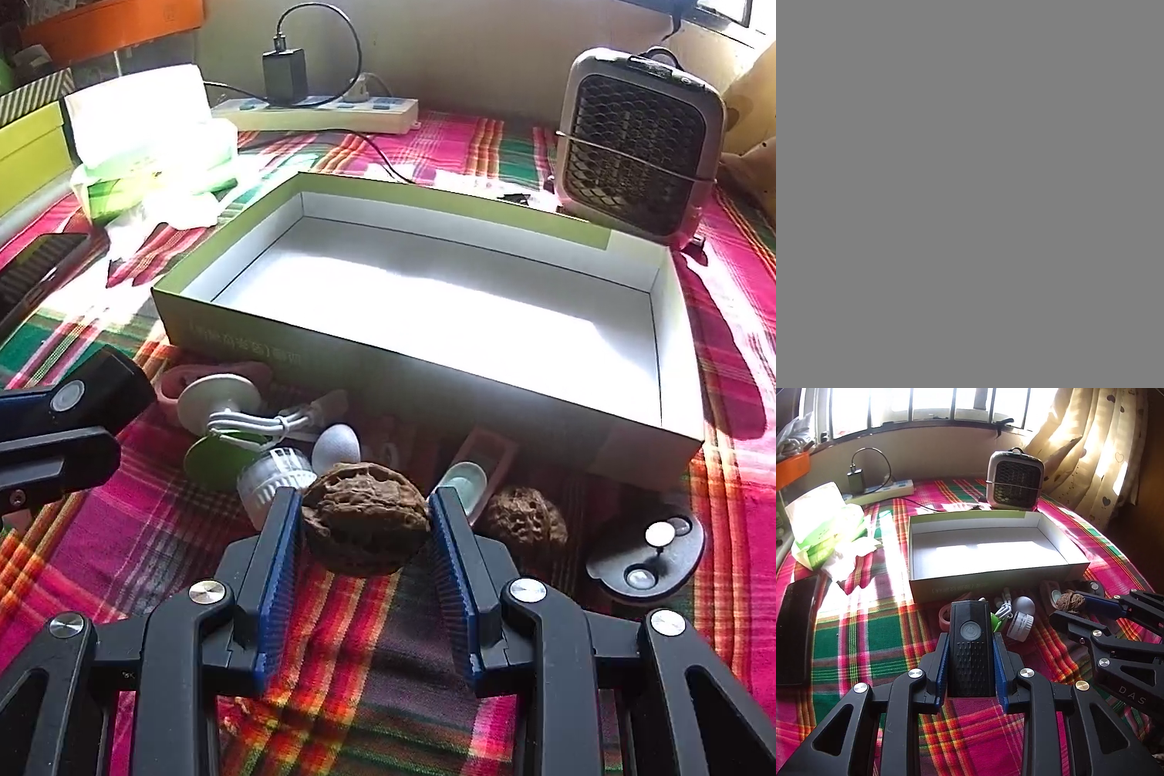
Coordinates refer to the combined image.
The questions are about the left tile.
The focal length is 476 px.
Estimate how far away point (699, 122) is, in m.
0.207
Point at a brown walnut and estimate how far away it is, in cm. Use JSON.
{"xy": [365, 533], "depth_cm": 10.2}
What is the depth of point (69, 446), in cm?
11.3
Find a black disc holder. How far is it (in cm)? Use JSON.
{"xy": [646, 551], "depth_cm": 13.0}
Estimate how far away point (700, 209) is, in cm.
24.4
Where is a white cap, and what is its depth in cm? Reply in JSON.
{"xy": [276, 475], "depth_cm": 14.7}
